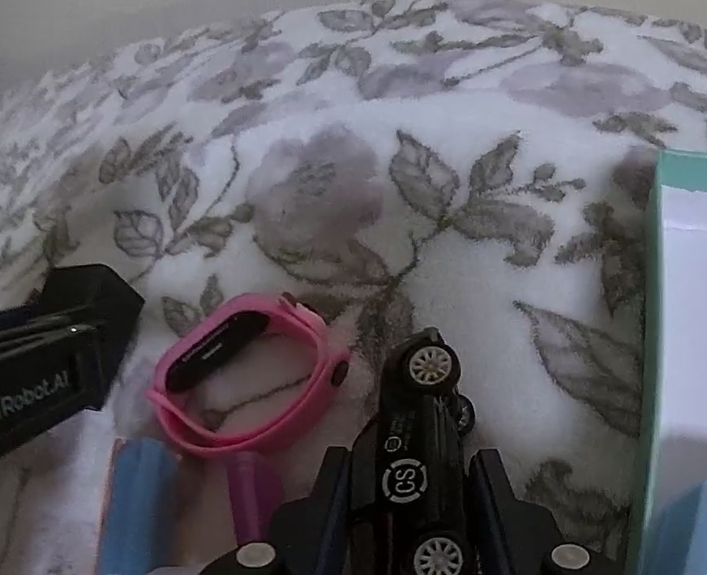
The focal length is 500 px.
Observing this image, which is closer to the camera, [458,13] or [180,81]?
[458,13]

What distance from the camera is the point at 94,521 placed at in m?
0.147

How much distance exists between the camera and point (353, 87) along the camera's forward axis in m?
0.244

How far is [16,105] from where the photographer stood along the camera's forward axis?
0.493 metres

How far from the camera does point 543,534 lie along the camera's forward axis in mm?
76

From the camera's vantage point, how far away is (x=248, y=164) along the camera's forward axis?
0.227 metres

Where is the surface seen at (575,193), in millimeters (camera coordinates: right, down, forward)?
(78, -35, 164)

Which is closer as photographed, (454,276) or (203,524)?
(203,524)

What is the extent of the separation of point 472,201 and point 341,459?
108mm

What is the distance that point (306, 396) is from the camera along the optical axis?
138mm

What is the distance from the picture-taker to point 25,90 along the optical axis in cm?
52.5

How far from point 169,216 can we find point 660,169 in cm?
20.5

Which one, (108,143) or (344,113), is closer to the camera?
(344,113)

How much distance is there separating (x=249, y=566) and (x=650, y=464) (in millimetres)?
80

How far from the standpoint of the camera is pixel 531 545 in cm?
7.4

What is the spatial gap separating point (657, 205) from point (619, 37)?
159 millimetres

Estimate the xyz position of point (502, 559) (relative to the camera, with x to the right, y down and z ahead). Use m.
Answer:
(0.024, 0.045, 0.071)
